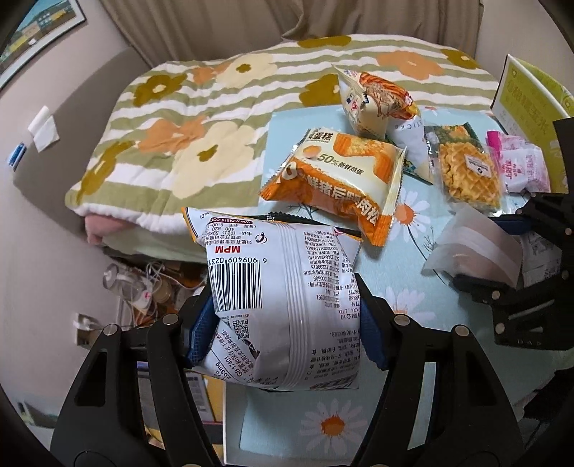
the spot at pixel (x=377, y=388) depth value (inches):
5
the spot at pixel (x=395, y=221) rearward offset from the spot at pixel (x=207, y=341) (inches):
5
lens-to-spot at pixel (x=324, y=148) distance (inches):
7
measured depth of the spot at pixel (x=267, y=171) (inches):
10
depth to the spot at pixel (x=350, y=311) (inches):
3
